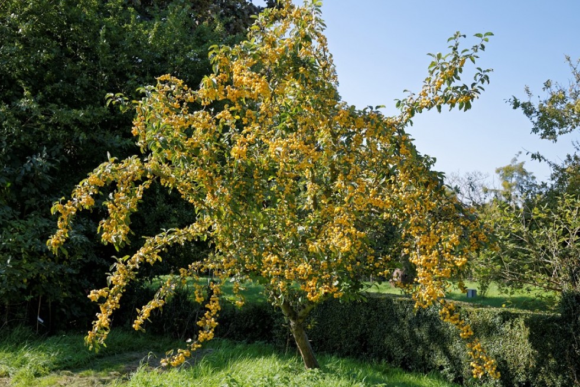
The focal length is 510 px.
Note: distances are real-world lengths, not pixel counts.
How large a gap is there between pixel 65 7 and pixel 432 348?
24.6ft

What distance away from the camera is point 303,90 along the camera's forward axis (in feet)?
13.8

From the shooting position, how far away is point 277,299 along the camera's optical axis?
16.4ft

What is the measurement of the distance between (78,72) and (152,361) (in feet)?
15.4

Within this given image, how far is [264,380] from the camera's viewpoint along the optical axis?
16.0 feet

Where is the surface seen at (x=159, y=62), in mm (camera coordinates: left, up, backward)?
(2333, 2327, -9062)

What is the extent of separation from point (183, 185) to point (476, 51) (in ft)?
8.67

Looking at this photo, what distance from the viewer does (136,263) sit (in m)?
4.51

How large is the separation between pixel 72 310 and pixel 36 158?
246 centimetres

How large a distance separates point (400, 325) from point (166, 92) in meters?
4.51

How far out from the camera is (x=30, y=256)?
7.09m

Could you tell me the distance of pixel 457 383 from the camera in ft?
21.4

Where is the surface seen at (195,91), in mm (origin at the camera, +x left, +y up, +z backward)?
(781, 842, -4215)

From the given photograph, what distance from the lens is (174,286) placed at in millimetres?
4582

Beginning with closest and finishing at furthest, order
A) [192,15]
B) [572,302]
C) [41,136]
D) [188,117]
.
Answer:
[188,117] → [572,302] → [41,136] → [192,15]

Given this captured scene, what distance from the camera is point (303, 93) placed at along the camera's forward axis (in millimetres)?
4203

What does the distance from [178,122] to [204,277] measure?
9319 mm

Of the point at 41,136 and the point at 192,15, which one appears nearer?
the point at 41,136

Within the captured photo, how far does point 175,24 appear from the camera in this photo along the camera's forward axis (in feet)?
29.7

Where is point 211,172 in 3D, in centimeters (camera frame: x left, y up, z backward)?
(64, 17, -418)

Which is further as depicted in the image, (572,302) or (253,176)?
(572,302)

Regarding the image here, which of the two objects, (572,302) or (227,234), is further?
(572,302)

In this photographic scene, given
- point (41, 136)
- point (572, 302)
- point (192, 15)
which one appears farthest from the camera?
point (192, 15)
